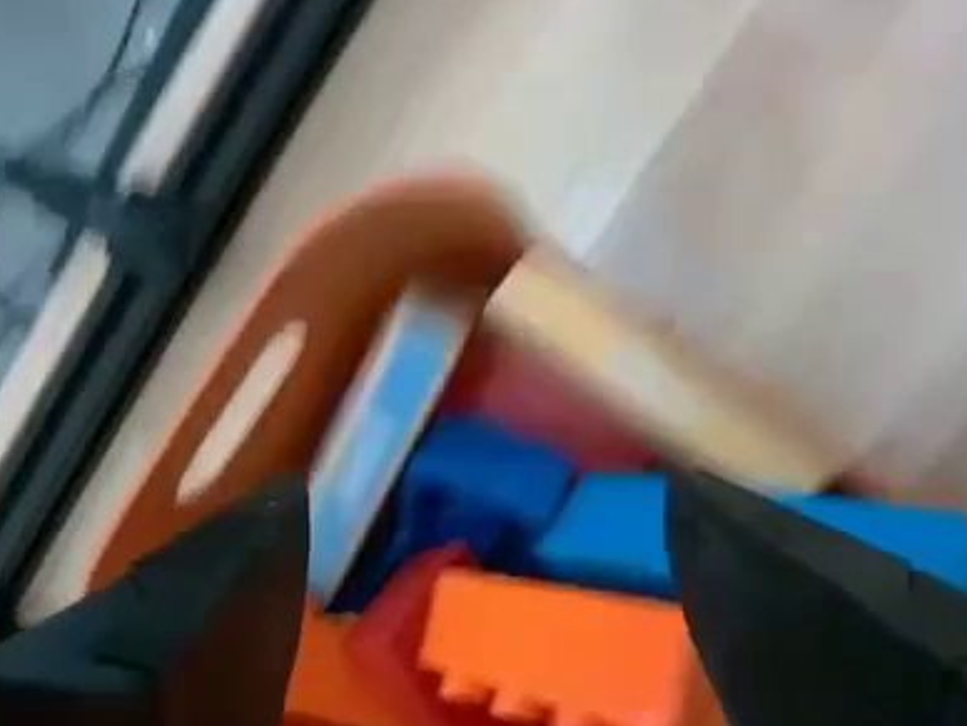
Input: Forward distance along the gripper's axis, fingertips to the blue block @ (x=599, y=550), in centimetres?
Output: 4.2 centimetres.
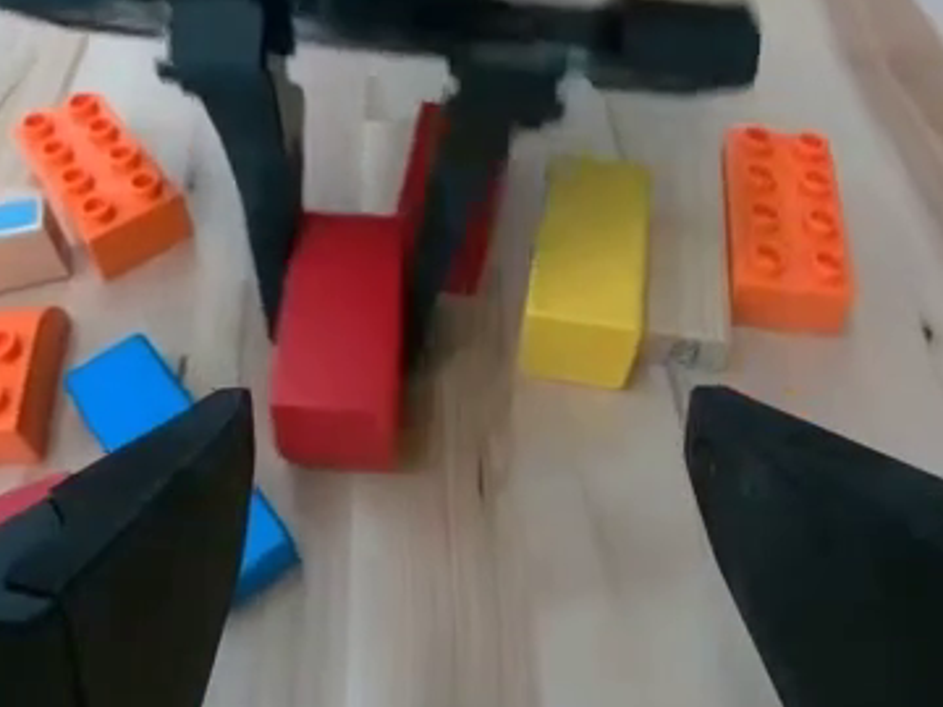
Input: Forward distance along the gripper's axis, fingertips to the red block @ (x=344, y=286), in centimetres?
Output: 10.4 centimetres.
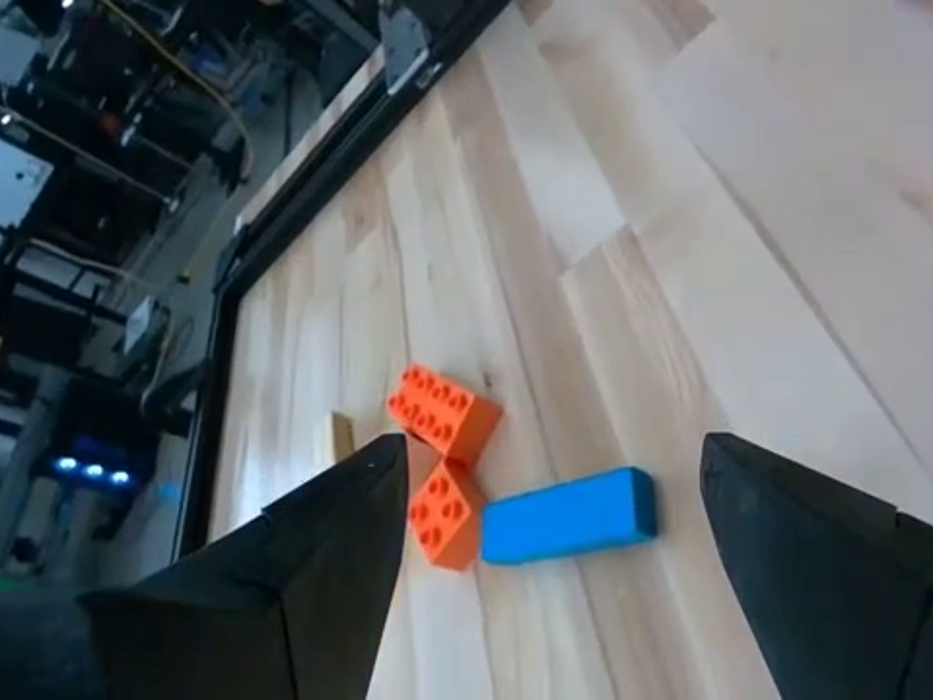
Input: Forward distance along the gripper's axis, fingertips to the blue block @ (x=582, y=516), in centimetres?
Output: 10.3 centimetres.
